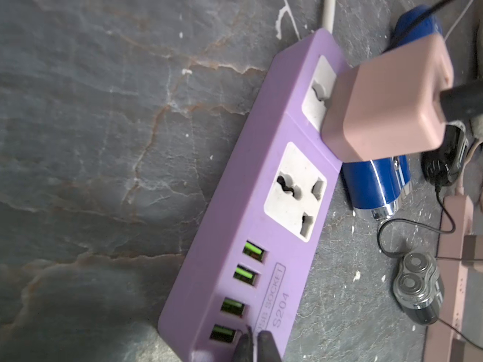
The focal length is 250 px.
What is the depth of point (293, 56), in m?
0.125
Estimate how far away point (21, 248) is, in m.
0.079
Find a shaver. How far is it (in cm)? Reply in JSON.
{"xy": [418, 286], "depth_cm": 23.4}
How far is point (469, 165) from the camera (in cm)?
46.0
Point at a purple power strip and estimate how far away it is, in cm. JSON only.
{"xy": [237, 222], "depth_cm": 9.6}
